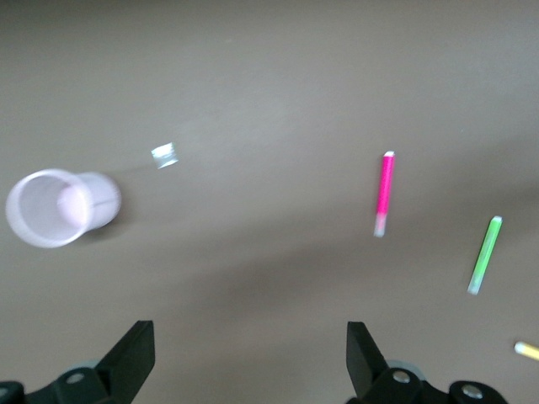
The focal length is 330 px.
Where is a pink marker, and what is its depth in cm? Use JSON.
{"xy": [388, 160], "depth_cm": 50.0}
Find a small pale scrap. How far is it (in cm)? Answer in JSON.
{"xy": [163, 155], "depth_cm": 47.8}
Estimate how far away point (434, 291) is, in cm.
54.0
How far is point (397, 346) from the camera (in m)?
0.545
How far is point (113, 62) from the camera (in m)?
0.458
